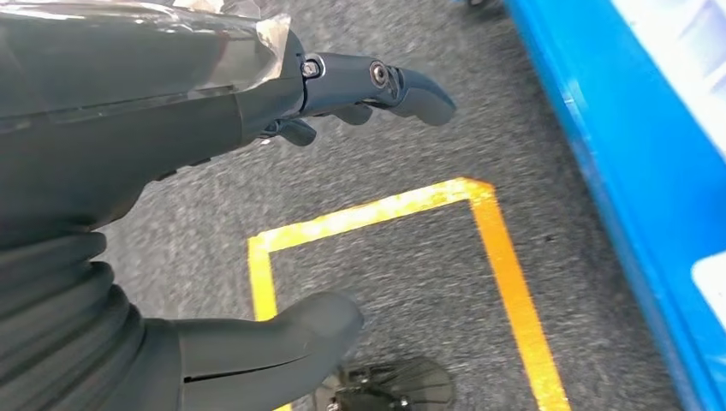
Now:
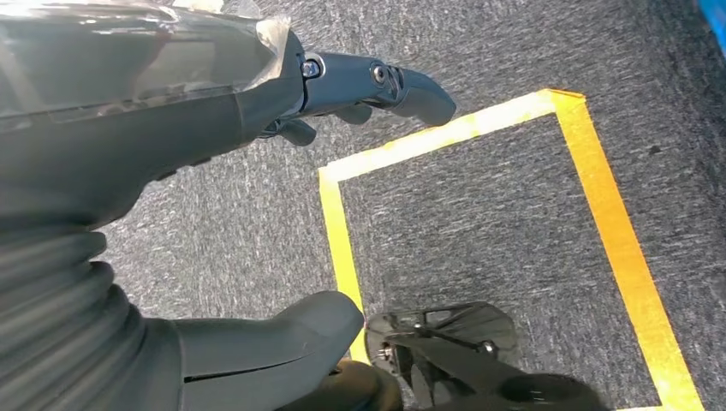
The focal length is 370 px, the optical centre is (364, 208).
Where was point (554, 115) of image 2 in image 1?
[468, 201]
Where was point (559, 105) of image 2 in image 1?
[472, 193]
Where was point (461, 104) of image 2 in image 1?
[388, 185]
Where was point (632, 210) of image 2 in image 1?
[533, 291]
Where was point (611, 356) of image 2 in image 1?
out of view
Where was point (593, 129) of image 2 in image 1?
[500, 216]
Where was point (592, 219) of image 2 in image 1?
[500, 298]
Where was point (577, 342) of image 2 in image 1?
out of view
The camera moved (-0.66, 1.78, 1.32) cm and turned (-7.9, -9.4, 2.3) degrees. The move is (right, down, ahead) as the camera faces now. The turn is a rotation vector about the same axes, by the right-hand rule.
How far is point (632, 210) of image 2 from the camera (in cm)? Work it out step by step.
In image 1: (533, 291)
Lens distortion: small
Without the rotation = (533, 291) rotated by (7.9, 9.4, -2.3) degrees = (611, 235)
Disparity in y = 235 − 210 = 25 px
Pixels from centre = 235 − 208 = 27 px
Depth = (focal length × move down − pixels from centre × move ahead) ÷ disparity = (370 × 1.78 − 27 × 1.32) ÷ 25 = (658.6 − 35.64) ÷ 25 = 622.96 ÷ 25 = 24.9 cm
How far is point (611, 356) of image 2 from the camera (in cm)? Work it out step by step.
In image 1: out of view, so can't triangulate
Depth ≈ 23.9 cm
